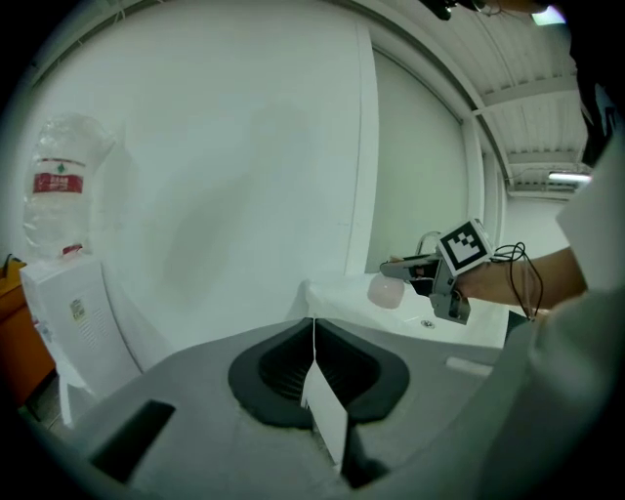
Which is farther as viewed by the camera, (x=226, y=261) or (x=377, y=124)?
(x=377, y=124)

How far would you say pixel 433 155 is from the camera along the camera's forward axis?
2.610 feet

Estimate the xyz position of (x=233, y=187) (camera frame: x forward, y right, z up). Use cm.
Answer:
(38.4, -23.1, 18.1)

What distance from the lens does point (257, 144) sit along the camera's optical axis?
37.5 cm

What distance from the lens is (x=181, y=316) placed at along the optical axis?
0.40m

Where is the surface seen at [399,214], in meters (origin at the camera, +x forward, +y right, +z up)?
(0.756, 0.495, 0.195)

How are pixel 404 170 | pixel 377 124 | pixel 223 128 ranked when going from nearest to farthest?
pixel 223 128, pixel 377 124, pixel 404 170

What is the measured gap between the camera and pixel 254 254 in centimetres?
44.1

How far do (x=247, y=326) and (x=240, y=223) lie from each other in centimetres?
37.1

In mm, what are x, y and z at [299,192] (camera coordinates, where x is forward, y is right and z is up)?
(445, -42, 176)

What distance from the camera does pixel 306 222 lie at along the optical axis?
0.47 m

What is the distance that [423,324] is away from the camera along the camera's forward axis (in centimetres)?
51.2

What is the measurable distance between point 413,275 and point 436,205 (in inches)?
41.11

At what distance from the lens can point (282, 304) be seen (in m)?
0.50

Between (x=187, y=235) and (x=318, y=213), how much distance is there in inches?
16.51

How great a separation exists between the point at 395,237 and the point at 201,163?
3.063 feet

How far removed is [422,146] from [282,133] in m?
0.97

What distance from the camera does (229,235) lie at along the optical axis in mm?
408

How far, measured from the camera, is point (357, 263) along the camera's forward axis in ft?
1.85

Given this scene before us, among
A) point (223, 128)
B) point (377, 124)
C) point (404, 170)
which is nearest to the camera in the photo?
point (223, 128)

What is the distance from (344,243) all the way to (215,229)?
42.9cm

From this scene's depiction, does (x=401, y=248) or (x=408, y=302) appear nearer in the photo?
(x=408, y=302)

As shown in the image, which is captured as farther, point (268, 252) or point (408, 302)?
point (408, 302)
